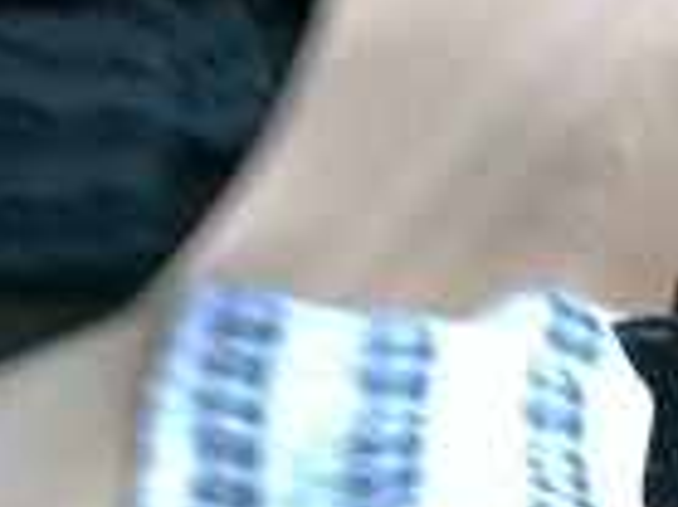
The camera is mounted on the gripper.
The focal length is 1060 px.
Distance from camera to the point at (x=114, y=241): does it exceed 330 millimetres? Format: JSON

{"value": false}

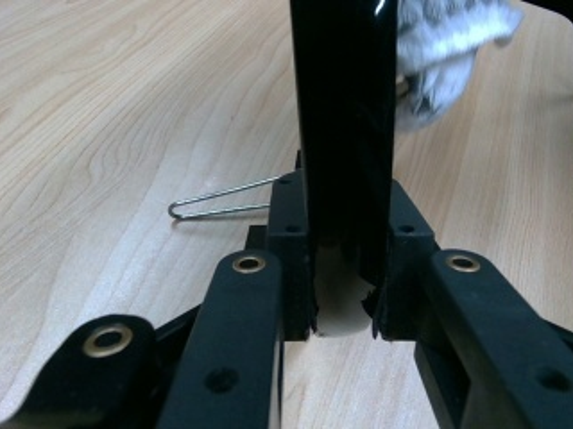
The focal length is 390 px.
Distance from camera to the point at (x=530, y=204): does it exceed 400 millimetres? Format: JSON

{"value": false}

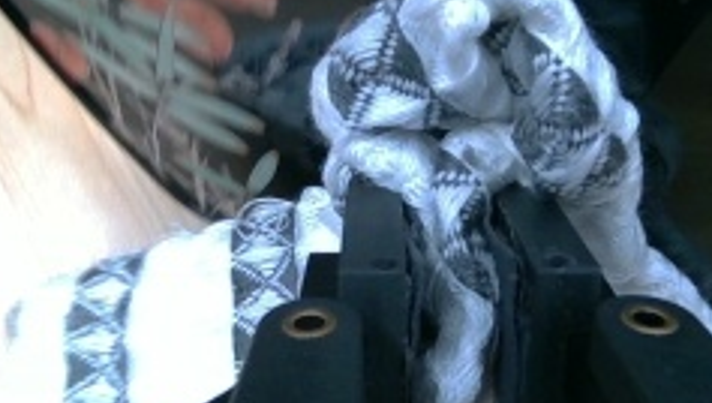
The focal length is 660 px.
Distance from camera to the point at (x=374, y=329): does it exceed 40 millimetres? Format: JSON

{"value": true}

